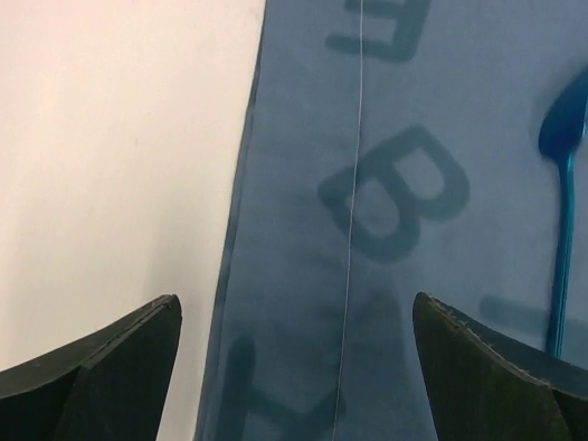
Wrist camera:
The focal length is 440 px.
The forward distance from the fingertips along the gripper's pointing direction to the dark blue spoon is 7 centimetres.
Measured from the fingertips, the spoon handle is 10 centimetres away.
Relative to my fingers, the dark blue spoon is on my right.
